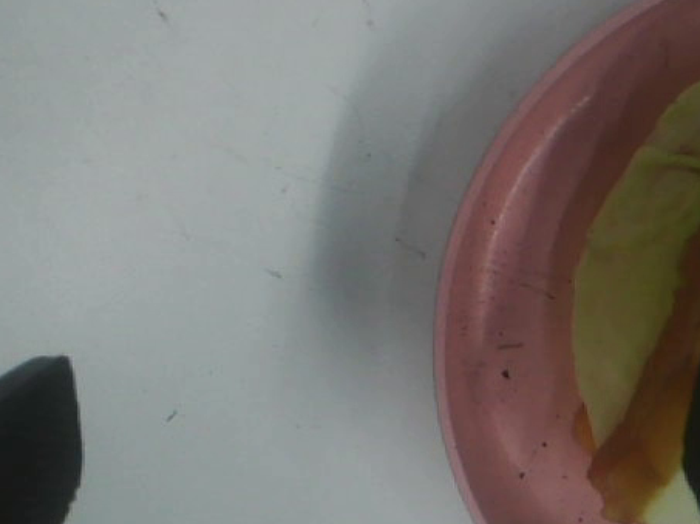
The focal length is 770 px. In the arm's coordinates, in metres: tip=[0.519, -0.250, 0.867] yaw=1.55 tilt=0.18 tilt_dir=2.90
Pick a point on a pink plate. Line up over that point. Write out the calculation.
Pink plate: pixel (509, 399)
Going straight down, the gripper lands at: (358, 244)
Error right in the image ≈ 0.046 m
Error up in the image ≈ -0.046 m
Image right, in the arm's axes = (cos(yaw), sin(yaw)) = (cos(1.55), sin(1.55)) = (0.021, 1.000)
Image up, in the arm's axes = (-sin(yaw), cos(yaw)) = (-1.000, 0.021)
Move = error right · image right + error up · image up = 0.046 · (0.021, 1.000) + (-0.046) · (-1.000, 0.021) = (0.047, 0.045) m
Goal = tip + move = (0.519, -0.250) + (0.047, 0.045) = (0.566, -0.205) m
Length of the move = √(0.047² + 0.045²) = 0.065 m
Lined up before the move (within 0.02 m)? 0.065 ≥ 0.02, so no
